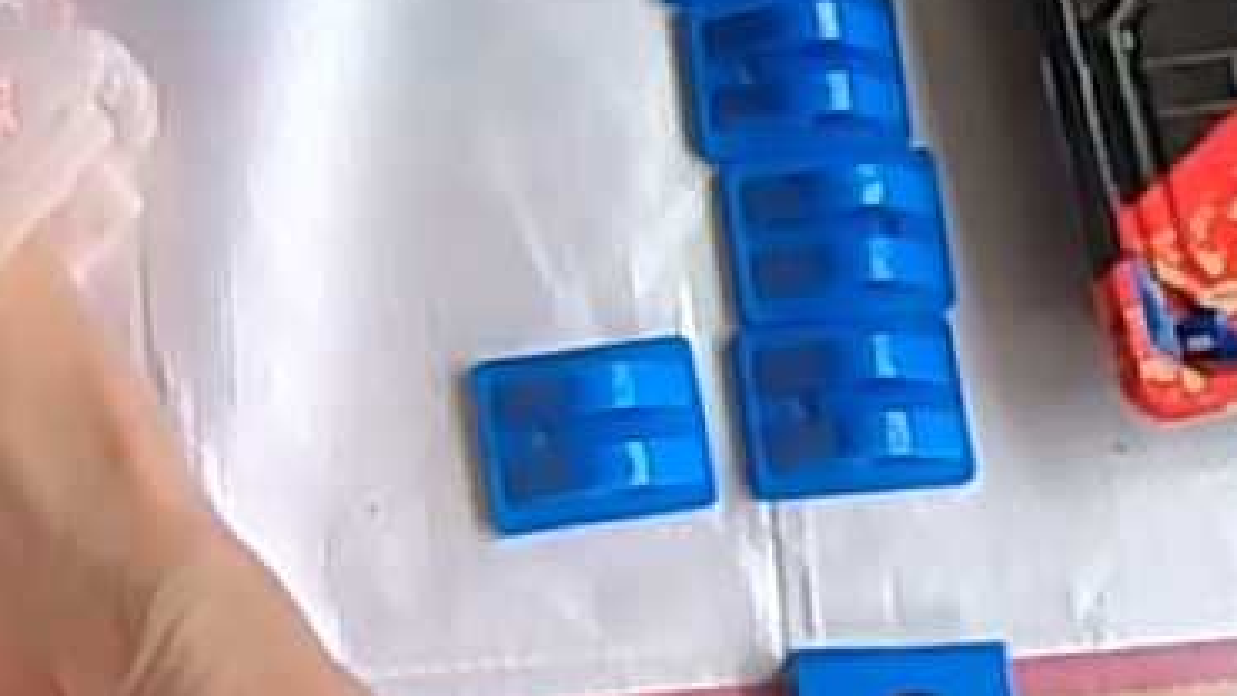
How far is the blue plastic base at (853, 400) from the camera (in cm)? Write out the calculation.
Edge pixels: (736, 412), (967, 412)
Actual size ≈ 4.5 cm
Apparent size = 967 − 736 = 231 px
Focal length ≈ 2090 px
Distance from the camera = focal length × actual size / apparent size = 2090 × 4.5 / 231 = 40.7 cm
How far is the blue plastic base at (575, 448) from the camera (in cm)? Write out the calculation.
Edge pixels: (473, 455), (707, 421)
Actual size ≈ 4.5 cm
Apparent size = √((707 − 473)² + (455 − 421)²) = 236 px
Distance from the camera = focal length × actual size / apparent size = 2090 × 4.5 / 236 = 39.9 cm
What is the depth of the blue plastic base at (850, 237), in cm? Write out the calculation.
Edge pixels: (725, 257), (946, 227)
Actual size ≈ 4.4 cm
Apparent size = √((946 − 725)² + (257 − 227)²) = 223 px
Distance from the camera = focal length × actual size / apparent size = 2090 × 4.4 / 223 = 41.2 cm
